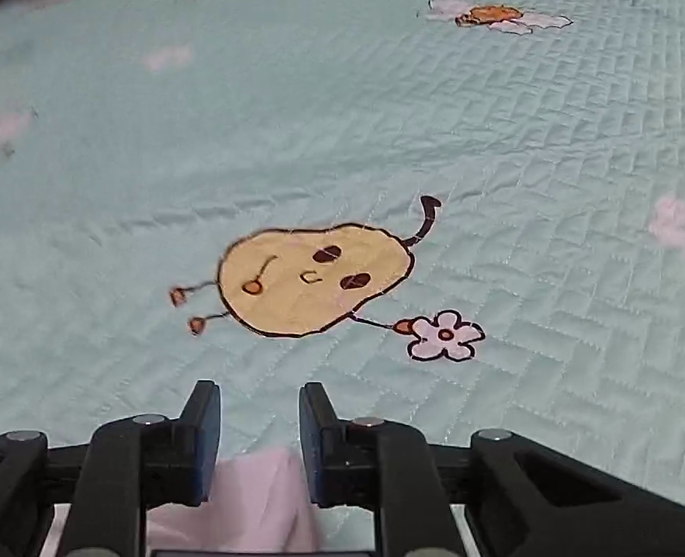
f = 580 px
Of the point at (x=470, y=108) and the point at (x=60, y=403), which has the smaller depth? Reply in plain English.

The point at (x=60, y=403) is closer.

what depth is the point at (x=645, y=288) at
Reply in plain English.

The point at (x=645, y=288) sits about 24.6 cm away.

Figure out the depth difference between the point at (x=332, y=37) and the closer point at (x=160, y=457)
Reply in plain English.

About 39.1 cm further away.

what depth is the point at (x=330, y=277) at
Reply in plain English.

Maybe 26.4 cm.

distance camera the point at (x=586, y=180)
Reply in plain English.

About 30.8 cm from the camera.

